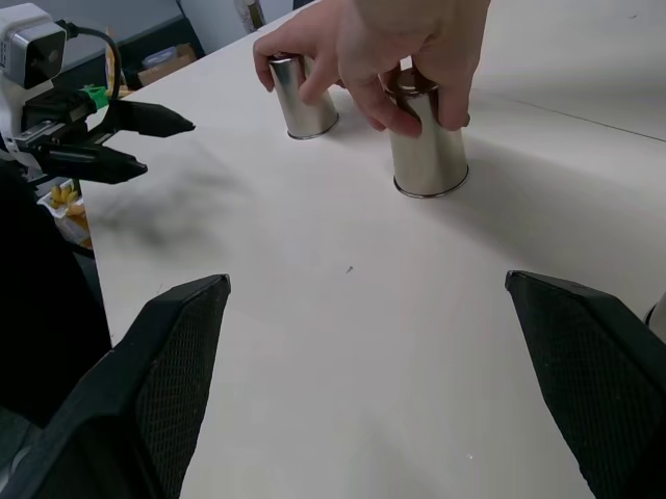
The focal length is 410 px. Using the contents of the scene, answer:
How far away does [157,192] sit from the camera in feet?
1.47

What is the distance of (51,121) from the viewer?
317 mm

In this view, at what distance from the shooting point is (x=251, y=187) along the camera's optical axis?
0.40 metres

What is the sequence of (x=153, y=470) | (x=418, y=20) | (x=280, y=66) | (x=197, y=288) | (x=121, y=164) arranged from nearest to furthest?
(x=153, y=470)
(x=197, y=288)
(x=418, y=20)
(x=121, y=164)
(x=280, y=66)

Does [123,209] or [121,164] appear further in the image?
[123,209]

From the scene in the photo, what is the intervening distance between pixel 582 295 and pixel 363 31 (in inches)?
7.24

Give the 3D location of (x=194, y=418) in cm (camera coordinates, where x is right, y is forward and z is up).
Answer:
(-2.5, 7.5, -3.1)

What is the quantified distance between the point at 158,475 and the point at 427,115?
0.26 m

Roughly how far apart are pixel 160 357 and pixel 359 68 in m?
0.21

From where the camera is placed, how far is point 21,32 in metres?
0.28

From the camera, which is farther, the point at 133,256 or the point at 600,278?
the point at 133,256

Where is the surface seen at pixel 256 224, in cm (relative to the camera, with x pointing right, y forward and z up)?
(-6.2, 35.7, 2.3)

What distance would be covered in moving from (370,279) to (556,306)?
198mm

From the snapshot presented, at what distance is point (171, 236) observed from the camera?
1.248 ft

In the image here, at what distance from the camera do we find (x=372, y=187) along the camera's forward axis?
34.9cm

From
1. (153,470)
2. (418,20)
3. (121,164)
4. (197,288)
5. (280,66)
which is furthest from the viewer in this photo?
(280,66)

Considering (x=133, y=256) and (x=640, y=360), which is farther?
(x=133, y=256)

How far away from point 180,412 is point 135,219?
397 mm

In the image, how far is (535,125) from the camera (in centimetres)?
34.8

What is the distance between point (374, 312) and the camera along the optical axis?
0.844 ft

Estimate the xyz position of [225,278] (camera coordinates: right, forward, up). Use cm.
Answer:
(-2.5, 9.9, -0.7)

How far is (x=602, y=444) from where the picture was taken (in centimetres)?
6.7

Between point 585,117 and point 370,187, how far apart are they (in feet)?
0.61
